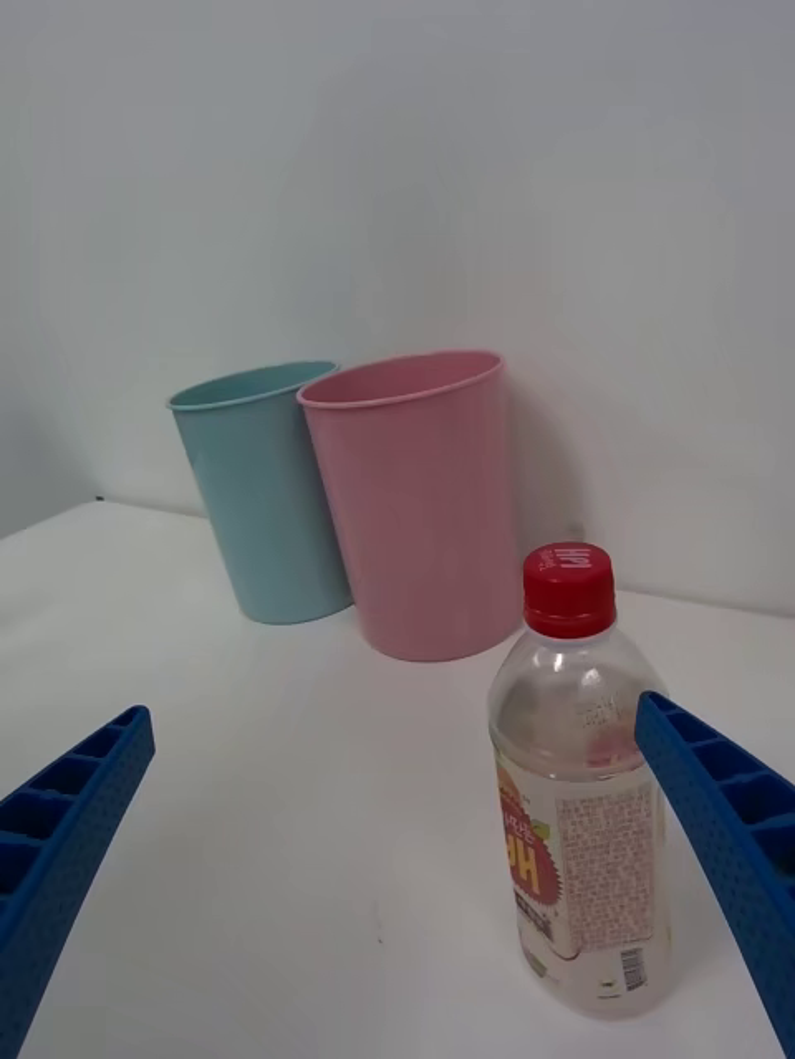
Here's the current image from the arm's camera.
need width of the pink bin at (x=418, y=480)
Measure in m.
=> Roughly 0.142 meters
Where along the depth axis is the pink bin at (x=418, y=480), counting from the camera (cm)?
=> Roughly 47.1 centimeters
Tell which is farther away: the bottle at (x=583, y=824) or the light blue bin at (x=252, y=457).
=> The light blue bin
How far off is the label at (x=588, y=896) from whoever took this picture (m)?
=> Roughly 0.249 meters
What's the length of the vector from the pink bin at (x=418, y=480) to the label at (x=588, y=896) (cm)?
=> Roughly 29.0 centimeters
